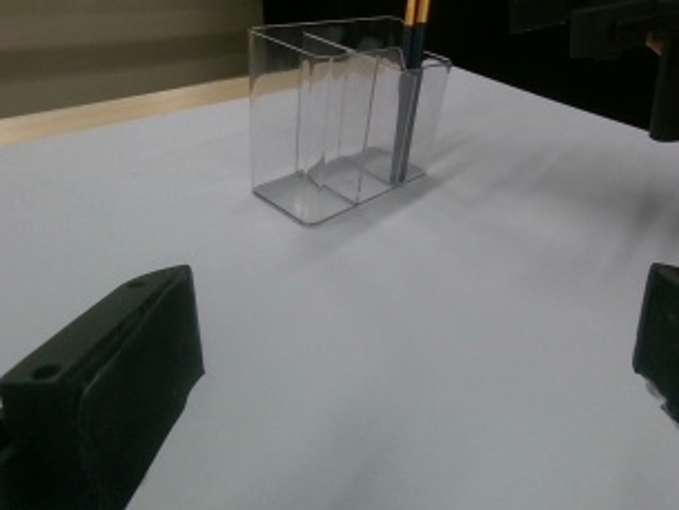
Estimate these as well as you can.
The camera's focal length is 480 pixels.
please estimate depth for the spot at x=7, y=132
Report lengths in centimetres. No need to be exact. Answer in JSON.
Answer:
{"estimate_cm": 39}
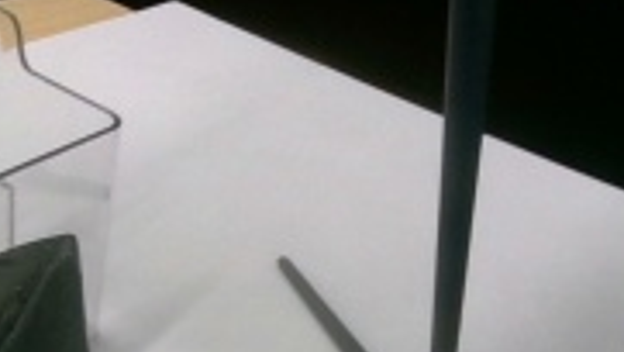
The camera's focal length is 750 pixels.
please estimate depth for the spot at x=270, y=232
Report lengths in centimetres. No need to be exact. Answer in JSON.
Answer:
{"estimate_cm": 34}
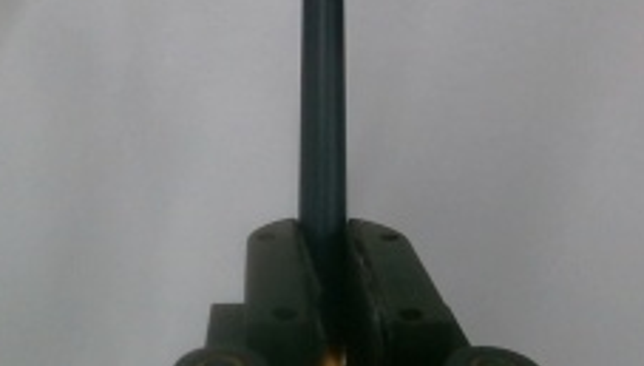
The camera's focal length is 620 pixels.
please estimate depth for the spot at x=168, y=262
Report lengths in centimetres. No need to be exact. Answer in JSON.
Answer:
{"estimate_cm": 18}
